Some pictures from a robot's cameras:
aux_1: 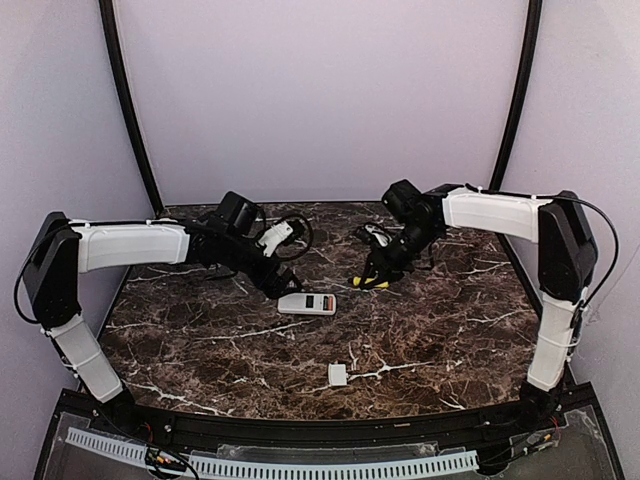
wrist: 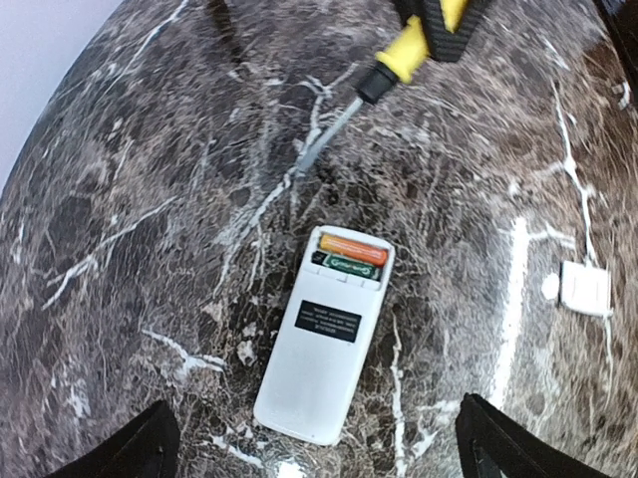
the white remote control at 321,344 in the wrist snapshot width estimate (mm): 53
